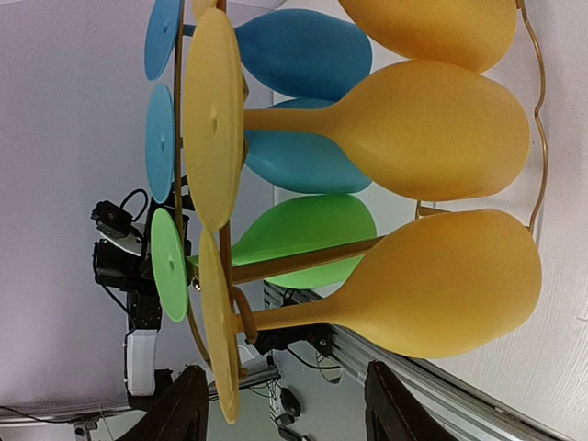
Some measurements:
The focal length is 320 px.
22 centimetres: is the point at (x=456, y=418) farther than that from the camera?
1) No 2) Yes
2

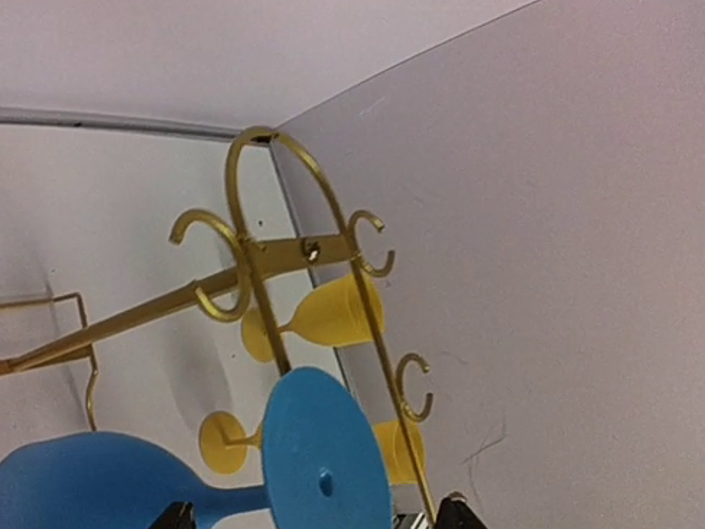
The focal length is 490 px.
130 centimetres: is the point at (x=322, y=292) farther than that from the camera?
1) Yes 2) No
2

